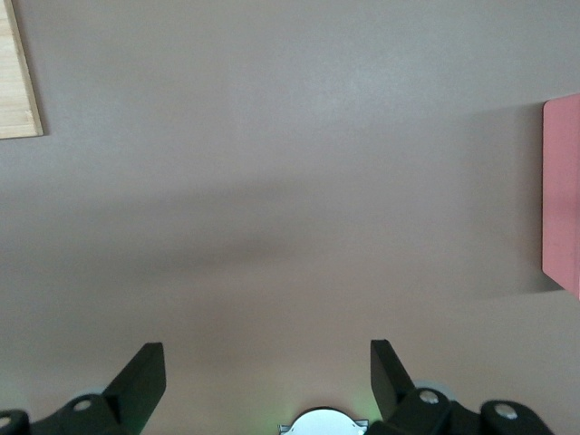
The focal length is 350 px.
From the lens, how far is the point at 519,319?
0.648 metres

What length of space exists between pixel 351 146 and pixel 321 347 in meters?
0.382

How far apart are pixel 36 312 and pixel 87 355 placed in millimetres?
128

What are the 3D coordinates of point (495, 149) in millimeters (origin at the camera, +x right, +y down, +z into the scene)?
(336, -116, 576)

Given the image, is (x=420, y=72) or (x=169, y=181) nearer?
(x=420, y=72)

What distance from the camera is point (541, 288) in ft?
2.075

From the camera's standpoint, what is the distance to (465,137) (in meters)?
0.573

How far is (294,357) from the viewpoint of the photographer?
68.0 centimetres

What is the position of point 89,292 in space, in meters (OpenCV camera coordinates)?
(-0.385, 0.139, 0.659)

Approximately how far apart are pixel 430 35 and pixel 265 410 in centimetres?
74.8

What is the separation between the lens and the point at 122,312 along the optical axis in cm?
66.7

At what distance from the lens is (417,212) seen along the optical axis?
606 mm

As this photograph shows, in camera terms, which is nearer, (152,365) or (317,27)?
(152,365)

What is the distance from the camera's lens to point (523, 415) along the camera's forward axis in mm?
92

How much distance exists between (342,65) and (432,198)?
266mm

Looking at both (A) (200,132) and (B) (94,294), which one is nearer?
(A) (200,132)

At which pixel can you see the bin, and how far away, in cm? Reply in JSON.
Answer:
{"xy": [561, 195], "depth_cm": 54.5}

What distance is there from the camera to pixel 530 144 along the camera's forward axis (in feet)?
1.878
